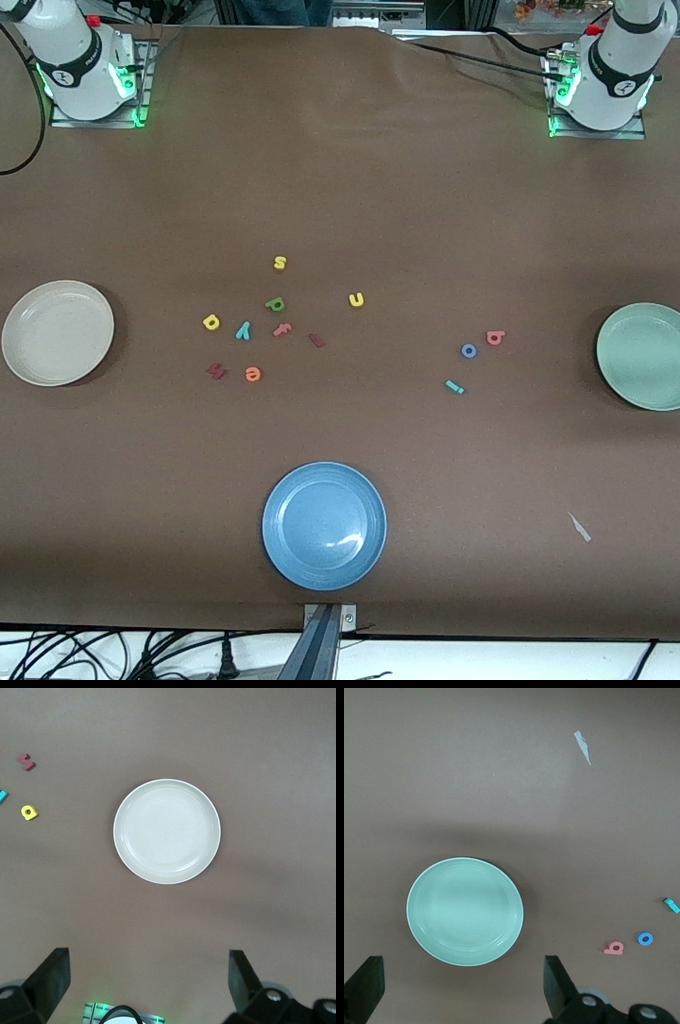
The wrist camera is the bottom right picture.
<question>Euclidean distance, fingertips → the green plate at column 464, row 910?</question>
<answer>Roughly 12.5 in.</answer>
